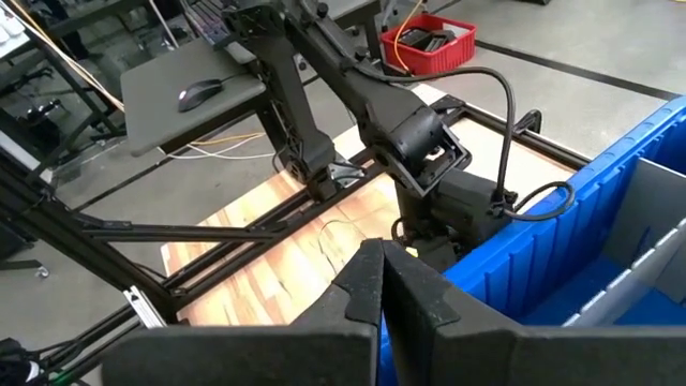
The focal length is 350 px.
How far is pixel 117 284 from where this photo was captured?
54.2 centimetres

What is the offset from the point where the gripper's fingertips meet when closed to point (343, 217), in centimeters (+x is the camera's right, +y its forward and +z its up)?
(-2.3, 57.3, -2.9)

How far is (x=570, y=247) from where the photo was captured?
1.220 ft

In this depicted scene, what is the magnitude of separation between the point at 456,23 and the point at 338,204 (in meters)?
2.23

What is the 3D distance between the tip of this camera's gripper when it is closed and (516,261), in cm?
25.5

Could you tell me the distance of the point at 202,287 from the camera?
636 millimetres

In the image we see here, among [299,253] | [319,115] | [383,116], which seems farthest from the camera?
[319,115]

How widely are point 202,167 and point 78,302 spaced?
3.322ft

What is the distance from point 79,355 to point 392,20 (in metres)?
3.14

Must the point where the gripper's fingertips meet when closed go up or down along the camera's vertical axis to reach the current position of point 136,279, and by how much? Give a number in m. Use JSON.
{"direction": "down", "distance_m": 0.121}

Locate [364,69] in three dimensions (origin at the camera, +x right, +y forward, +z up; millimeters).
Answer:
(16, 365, 131)

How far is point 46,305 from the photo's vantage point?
1803 millimetres

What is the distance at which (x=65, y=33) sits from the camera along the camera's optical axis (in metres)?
2.65

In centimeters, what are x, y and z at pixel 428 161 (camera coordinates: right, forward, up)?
(8.3, 36.8, 3.3)

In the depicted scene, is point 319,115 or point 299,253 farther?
point 319,115

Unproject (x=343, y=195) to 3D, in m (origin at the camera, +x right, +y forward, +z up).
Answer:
(-0.013, 0.709, -0.005)

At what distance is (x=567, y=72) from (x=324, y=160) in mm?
2037

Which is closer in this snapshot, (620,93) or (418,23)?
(620,93)

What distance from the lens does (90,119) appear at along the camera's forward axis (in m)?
2.78

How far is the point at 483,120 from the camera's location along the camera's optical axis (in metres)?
0.75

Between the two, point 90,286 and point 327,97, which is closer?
point 90,286

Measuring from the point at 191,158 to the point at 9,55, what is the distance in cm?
118.7

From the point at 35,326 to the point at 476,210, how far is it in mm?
2282

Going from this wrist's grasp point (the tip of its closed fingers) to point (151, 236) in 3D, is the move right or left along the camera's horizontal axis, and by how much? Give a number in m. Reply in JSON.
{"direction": "left", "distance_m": 0.314}

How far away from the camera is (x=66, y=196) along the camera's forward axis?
2.57 meters

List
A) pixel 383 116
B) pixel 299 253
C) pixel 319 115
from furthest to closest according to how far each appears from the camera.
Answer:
1. pixel 319 115
2. pixel 299 253
3. pixel 383 116

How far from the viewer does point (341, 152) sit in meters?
0.80
